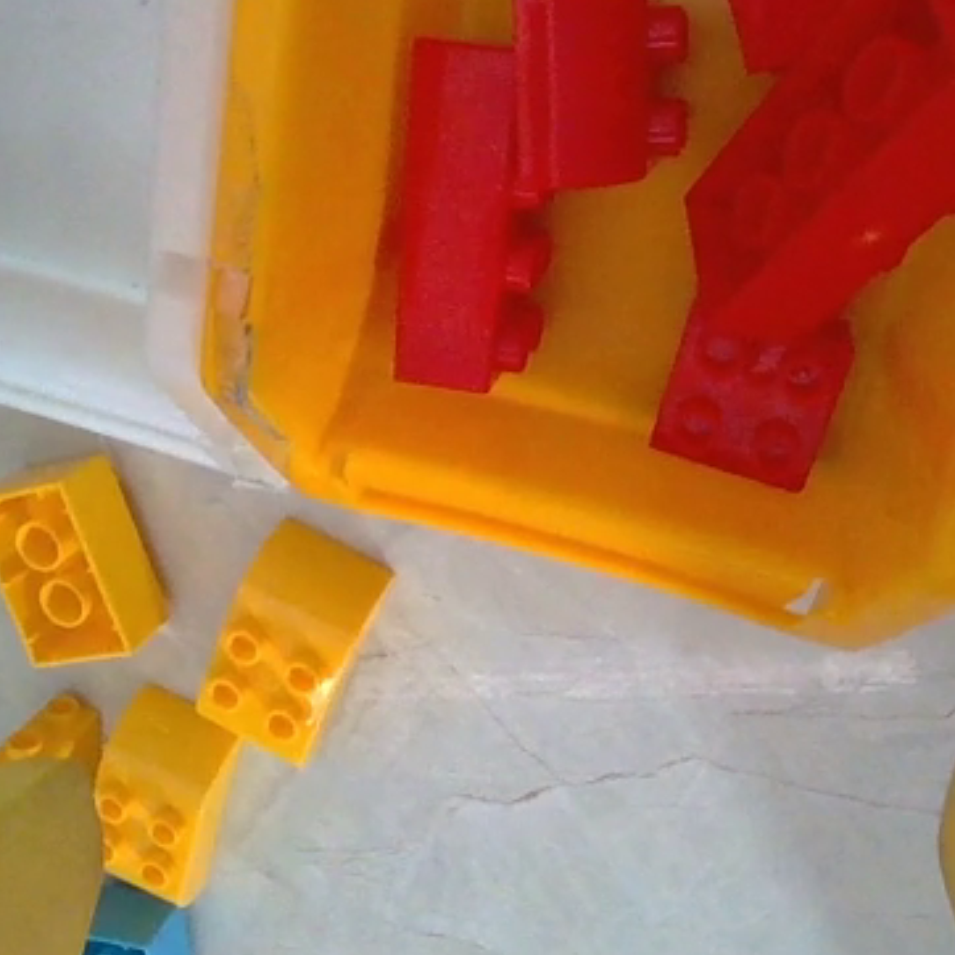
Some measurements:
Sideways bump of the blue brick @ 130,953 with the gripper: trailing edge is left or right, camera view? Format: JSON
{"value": "right"}
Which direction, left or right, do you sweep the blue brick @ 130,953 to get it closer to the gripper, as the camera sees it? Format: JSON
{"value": "right"}
